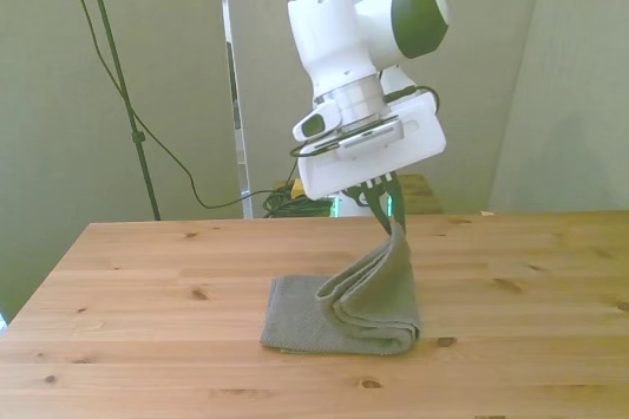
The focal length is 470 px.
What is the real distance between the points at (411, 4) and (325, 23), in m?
0.113
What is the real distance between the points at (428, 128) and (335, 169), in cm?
13.1
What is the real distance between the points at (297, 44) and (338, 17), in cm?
6.0
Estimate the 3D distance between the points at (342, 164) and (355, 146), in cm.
2.9
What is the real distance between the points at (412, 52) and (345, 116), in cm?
13.4
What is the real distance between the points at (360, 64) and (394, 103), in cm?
7.3
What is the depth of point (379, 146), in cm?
61.8
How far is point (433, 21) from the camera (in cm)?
58.3
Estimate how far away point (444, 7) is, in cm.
58.8
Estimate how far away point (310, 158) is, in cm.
62.5
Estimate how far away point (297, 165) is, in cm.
62.5
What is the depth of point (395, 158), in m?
0.621
